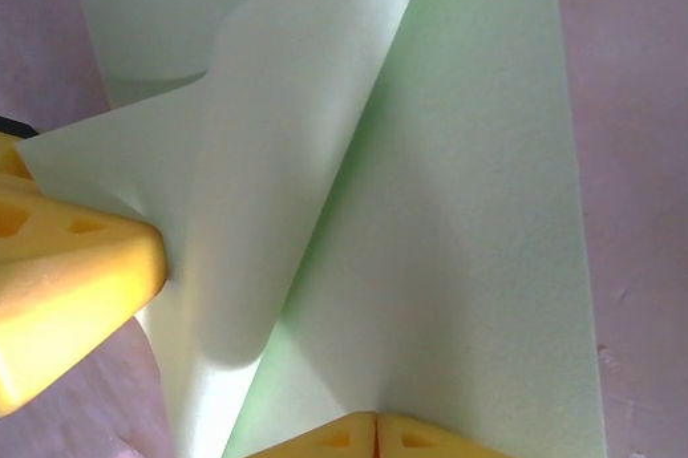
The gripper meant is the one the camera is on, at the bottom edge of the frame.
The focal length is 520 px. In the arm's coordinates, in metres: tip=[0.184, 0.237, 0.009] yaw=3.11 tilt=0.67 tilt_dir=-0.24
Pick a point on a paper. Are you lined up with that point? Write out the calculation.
Paper: pixel (226, 162)
Where the gripper would land, going straight down: (381, 437)
Error right in the picture ~ -0.029 m
Error up in the picture ~ 0.048 m
Picture right, in the arm's axes = (cos(yaw), sin(yaw)) = (cos(3.11), sin(3.11)) = (-1.000, 0.032)
Picture up, in the arm's axes = (-sin(yaw), cos(yaw)) = (-0.032, -1.000)
Move = error right * picture right + error up * picture up = -0.029 * (-1.000, 0.032) + 0.048 * (-0.032, -1.000) = (0.027, -0.049) m
Target = tip + move = (0.184, 0.237) + (0.027, -0.049) = (0.211, 0.188) m
Distance to move = sqrt(0.027**2 + (-0.049)**2) = 0.056 m
Lined up (within 0.02 m)? 0.056 >= 0.02, so no
